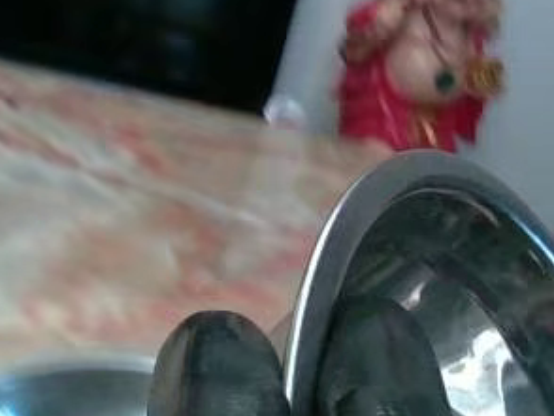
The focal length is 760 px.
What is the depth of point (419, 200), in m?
0.136
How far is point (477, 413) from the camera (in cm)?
17.4
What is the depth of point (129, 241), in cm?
51.5
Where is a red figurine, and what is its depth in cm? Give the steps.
Pixel: (421, 76)
Edge pixels: (341, 43), (484, 47)
Apparent size = sqrt((484 - 341)^2 + (47 - 43)^2) = 143 px
Real size: about 26.5 cm
Depth = focal length * real size / apparent size = 760 * 26.5 / 143 = 140.8 cm
